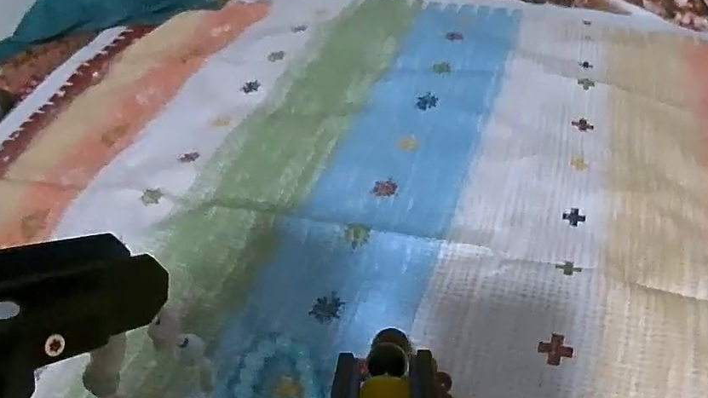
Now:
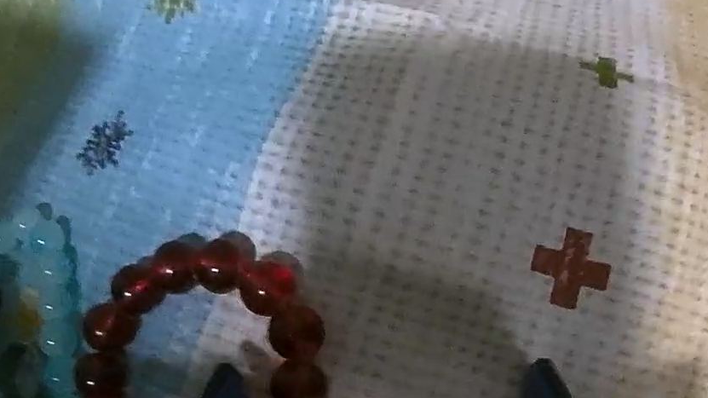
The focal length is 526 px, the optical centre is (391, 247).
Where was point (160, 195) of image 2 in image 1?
[366, 332]
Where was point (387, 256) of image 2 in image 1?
[474, 352]
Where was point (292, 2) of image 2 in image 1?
[421, 242]
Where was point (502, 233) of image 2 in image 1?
[523, 338]
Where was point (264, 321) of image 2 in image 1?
hidden
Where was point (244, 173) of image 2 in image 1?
[409, 321]
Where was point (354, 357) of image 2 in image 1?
[465, 391]
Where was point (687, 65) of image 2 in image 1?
[611, 257]
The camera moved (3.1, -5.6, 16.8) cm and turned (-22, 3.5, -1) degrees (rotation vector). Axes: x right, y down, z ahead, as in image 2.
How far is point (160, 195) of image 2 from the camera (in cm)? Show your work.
In image 1: (366, 332)
Lens distortion: too large to triangulate
Depth ≈ 13.5 cm
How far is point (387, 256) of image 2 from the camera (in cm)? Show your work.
In image 1: (474, 352)
Lens distortion: small
Without the rotation = (474, 352) rotated by (22, -3.5, 1) degrees = (441, 149)
Shift in y = 149 − 256 = -107 px
Pixels from centre = 149 − 247 = -98 px
Depth = (focal length × move down − pixels from centre × move ahead) / shift = (526 × (-5.6) − (-98) × 16.8) / (-107) = (-2945.6 − (-1646.4)) / (-107) = -1299.2 / (-107) = 12.1 cm
